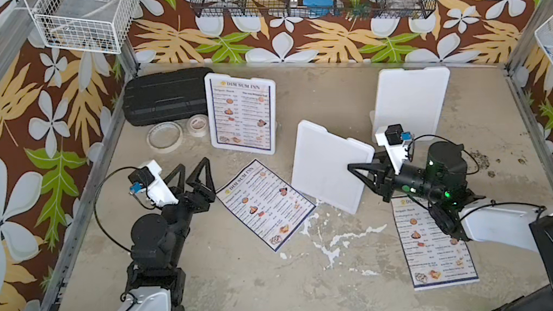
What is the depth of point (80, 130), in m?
1.000
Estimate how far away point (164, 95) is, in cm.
107.9
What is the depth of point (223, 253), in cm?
88.0
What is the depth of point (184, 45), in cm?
121.5
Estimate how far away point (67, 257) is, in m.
0.913
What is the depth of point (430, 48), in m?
1.230
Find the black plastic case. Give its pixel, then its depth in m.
(151, 98), 1.068 m
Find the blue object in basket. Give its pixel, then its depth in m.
(318, 4), 0.958 m
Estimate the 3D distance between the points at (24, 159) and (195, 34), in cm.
55.6
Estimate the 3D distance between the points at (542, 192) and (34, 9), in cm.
118.2
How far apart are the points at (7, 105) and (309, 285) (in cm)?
68.3
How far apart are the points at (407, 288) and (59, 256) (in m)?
0.783
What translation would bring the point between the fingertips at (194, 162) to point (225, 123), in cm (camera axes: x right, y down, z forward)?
3.1, -7.2, 16.8
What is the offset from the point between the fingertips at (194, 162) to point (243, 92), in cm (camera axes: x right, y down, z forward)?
8.6, -14.6, 10.8
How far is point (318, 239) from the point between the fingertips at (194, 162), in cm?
32.5
